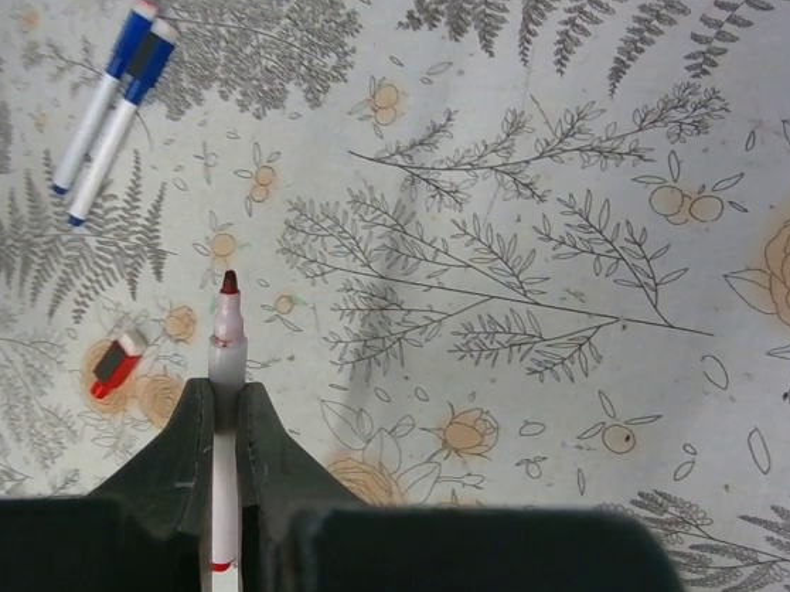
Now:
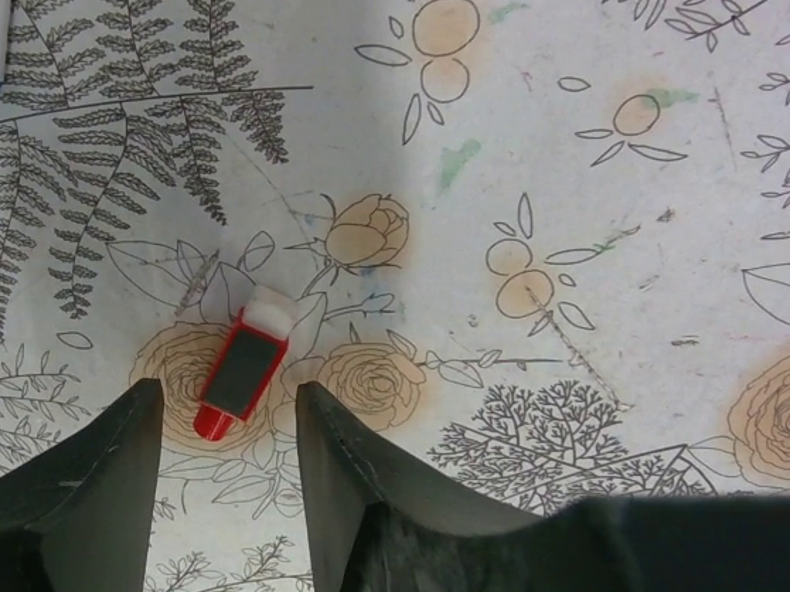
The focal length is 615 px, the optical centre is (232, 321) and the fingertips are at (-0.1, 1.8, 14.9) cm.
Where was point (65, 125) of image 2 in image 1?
[99, 243]
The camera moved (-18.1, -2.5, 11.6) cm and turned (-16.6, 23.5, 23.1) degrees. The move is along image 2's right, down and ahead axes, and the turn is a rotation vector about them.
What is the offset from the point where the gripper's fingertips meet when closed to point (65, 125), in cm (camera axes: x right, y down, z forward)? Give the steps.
Same point in image 1: (99, 243)
Lens distortion: small
Corrected for the turn = (99, 243) rotated by (16.6, -23.5, -23.1) degrees = (-300, 153)
Parallax in x = -300 − 65 = -365 px
Pixels from centre = -300 − 232 = -532 px
Depth = (focal length × move right − pixels from centre × move ahead) ÷ parallax = (615 × (-18.1) − (-532) × 11.6) ÷ (-365) = (-11131.5 − (-6171.2)) ÷ (-365) = -4960.3 ÷ (-365) = 13.6 cm
Right of the camera = (x − centre x) × depth ÷ focal length = (65 − 232) × 13.6 ÷ 615 = -3.7 cm
Down from the camera = (y − centre y) × depth ÷ focal length = (125 − 321) × 13.6 ÷ 615 = -4.3 cm
Offset = (right, down, depth) − fingertips = (-3.7, -4.3, 13.6) − (-0.1, 1.8, 14.9) = (-3.6, -6.1, -1.3) cm
Would closing now pinch that exact spot? no
